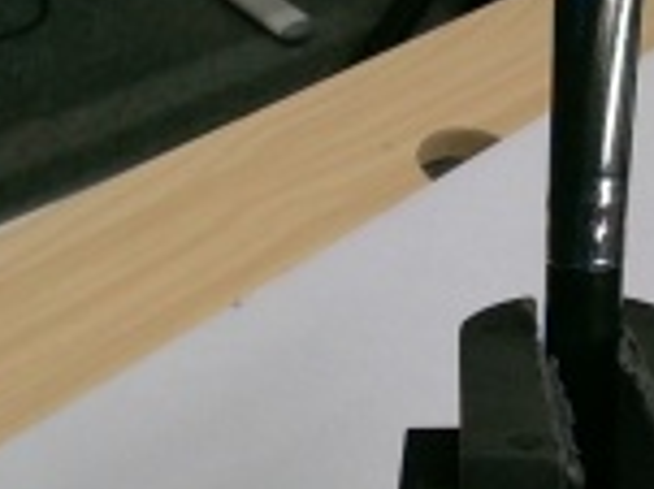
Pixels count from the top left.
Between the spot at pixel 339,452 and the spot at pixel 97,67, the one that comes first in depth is the spot at pixel 339,452.
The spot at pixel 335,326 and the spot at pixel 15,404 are 109 mm apart.
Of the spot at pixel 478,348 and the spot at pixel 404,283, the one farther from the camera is the spot at pixel 404,283.
